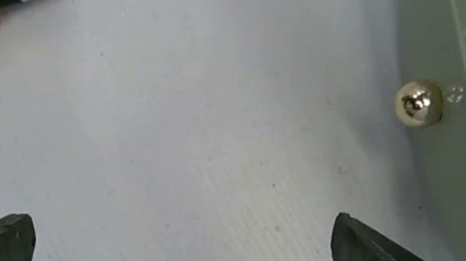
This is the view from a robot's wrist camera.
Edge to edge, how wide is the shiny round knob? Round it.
2 cm
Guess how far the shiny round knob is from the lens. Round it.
26 cm
